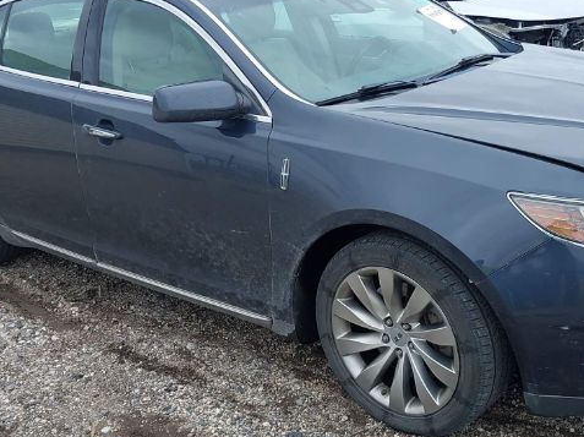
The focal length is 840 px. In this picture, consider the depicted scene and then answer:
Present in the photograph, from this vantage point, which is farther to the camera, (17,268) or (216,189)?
(17,268)

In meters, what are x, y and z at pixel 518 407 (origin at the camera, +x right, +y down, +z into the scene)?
(0.91, 0.76, 3.33)

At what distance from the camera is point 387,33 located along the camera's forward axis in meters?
3.99

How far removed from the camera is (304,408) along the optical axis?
3.47 metres

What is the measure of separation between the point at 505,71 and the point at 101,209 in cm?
197

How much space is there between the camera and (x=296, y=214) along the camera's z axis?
322 centimetres

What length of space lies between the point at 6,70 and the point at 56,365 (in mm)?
1524

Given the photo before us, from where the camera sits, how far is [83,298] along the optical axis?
472cm

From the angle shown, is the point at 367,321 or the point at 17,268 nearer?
the point at 367,321

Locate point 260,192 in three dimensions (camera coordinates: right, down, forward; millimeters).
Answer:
(-123, -101, 3318)

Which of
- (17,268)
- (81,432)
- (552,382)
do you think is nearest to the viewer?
(552,382)

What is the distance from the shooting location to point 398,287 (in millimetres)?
3035

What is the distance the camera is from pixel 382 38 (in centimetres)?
394

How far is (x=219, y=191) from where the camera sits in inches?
136

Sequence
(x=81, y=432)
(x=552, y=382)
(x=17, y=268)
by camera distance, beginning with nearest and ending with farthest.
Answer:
(x=552, y=382), (x=81, y=432), (x=17, y=268)

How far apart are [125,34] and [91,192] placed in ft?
2.44

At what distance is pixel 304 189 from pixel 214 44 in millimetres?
796

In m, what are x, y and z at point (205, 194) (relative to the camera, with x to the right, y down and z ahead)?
(-0.36, -0.10, 3.51)

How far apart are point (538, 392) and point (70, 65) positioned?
260cm

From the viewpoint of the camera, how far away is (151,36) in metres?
3.77

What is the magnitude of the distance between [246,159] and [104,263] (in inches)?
46.3

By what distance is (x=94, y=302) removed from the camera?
465cm

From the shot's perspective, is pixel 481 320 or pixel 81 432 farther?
pixel 81 432
